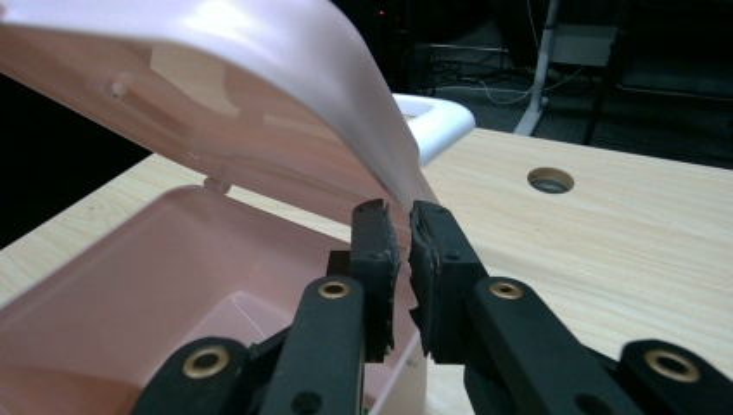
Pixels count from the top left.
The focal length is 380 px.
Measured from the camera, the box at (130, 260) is 265 millimeters away.
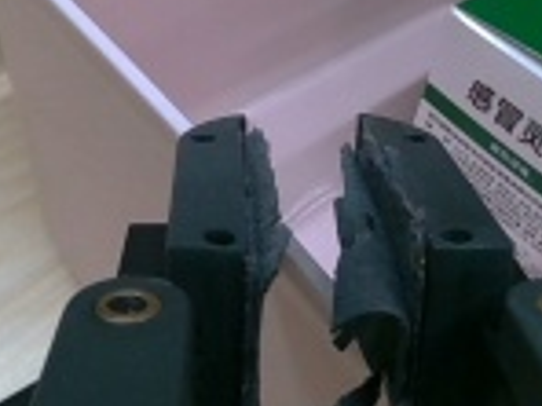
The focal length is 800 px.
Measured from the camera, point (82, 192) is 189 millimeters away.
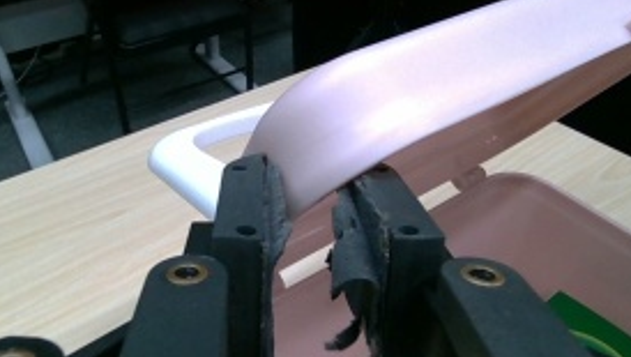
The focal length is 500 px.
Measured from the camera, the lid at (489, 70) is 113 millimeters away.
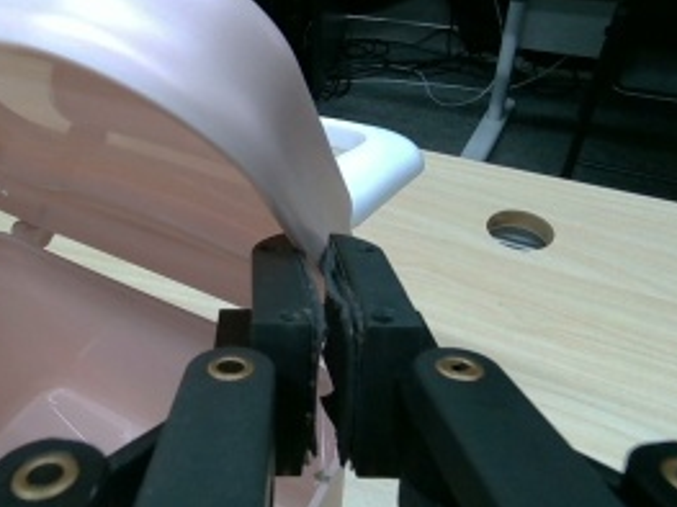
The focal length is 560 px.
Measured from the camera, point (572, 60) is 1813 millimeters away.
